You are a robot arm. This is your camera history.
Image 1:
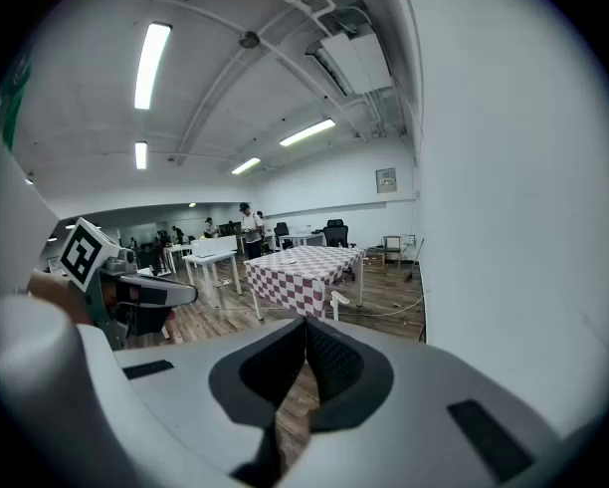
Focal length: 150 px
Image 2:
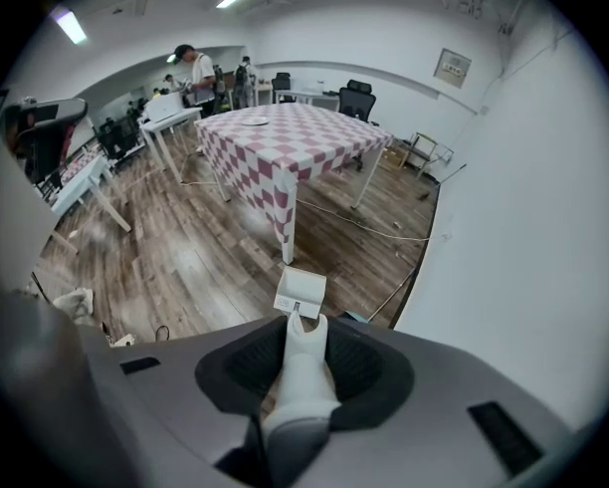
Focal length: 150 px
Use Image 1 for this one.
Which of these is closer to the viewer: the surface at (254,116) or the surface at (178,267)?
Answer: The surface at (254,116).
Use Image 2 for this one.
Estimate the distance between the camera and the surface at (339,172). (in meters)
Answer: 1.80 m.
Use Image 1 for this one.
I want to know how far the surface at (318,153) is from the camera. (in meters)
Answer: 3.84 m.
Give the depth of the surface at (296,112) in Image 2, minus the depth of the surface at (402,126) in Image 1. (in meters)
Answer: -1.48 m.
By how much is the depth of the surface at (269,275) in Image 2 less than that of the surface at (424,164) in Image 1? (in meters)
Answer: 0.62 m.
